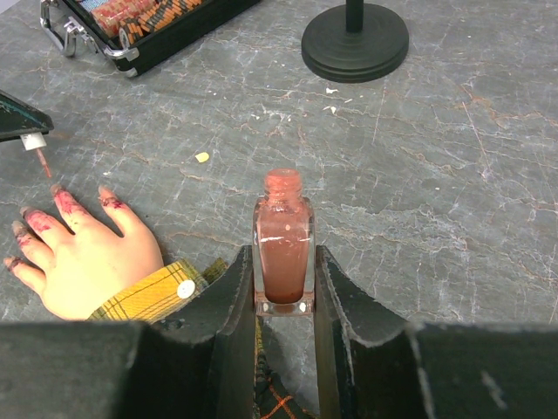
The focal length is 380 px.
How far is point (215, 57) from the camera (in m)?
0.418
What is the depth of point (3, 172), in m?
0.373
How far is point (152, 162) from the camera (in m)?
0.353
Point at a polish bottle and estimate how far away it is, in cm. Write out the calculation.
Pixel: (283, 243)
Edge pixels: (284, 168), (284, 315)
Size in pixels = 315 - 168 = 147 px
Physical size ~ 4.8 cm
Distance from the camera = focal length * physical size / size in pixels = 380 * 4.8 / 147 = 12.4 cm
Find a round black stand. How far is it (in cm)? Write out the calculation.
Pixel: (356, 35)
Edge pixels: (302, 41), (408, 41)
Size in pixels = 408 - 302 = 106 px
Physical size ~ 10.7 cm
Distance from the camera = focal length * physical size / size in pixels = 380 * 10.7 / 106 = 38.4 cm
